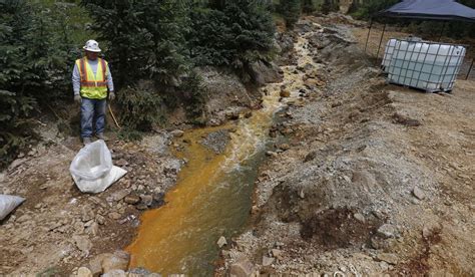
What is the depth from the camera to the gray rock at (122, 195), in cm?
621.5
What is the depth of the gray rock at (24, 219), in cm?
520.5
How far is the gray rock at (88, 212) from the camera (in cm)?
559.8
